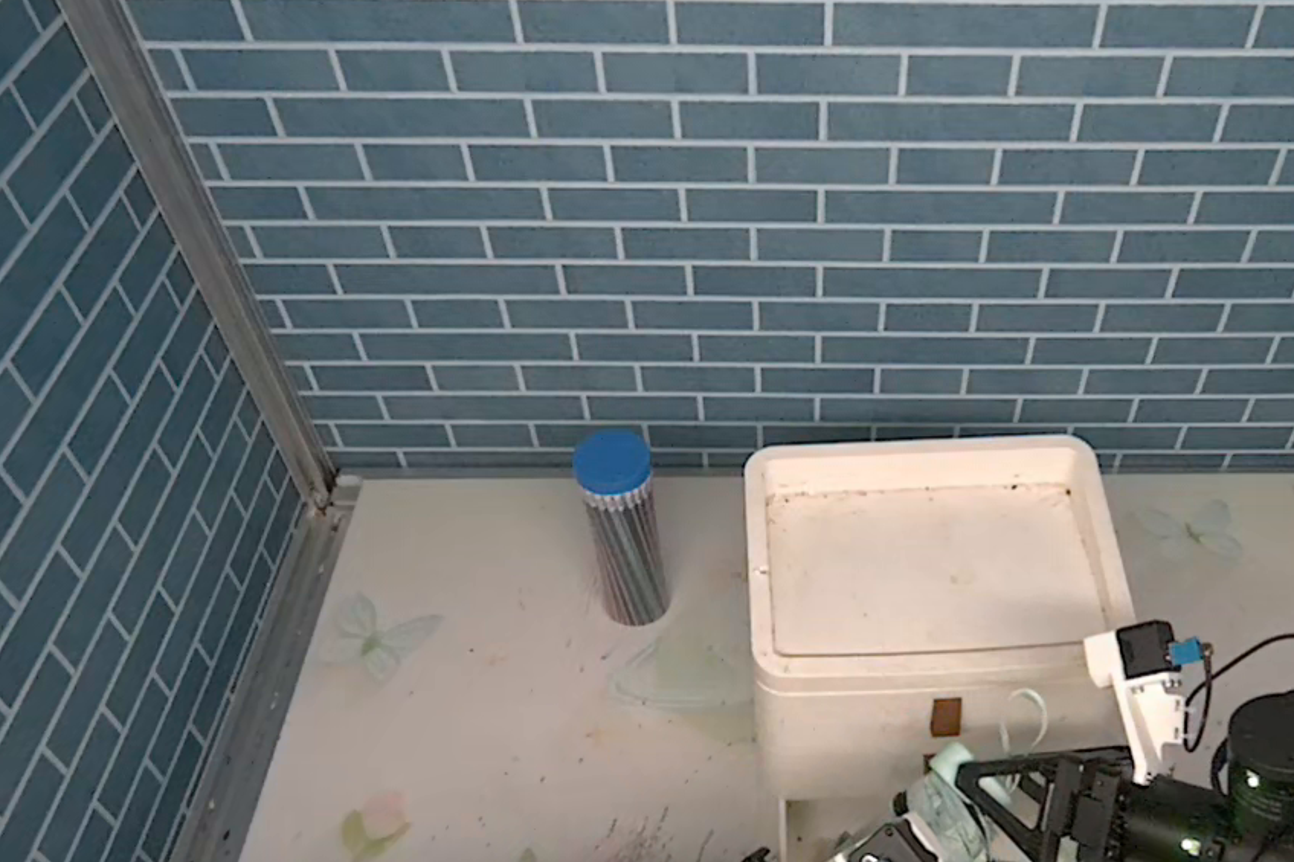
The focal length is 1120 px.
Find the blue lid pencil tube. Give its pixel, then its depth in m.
(612, 469), 0.961 m
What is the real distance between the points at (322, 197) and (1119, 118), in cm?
70.5
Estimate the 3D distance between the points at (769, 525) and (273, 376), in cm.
60.3
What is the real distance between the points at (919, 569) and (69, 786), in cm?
66.3
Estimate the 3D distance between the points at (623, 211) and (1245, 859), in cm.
76.2
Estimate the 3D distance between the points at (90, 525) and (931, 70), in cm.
76.5
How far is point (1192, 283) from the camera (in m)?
1.09
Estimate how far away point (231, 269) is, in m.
1.05
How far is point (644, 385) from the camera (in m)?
1.19
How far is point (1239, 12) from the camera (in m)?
0.89
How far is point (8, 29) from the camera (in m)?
0.80
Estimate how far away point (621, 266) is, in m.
1.06
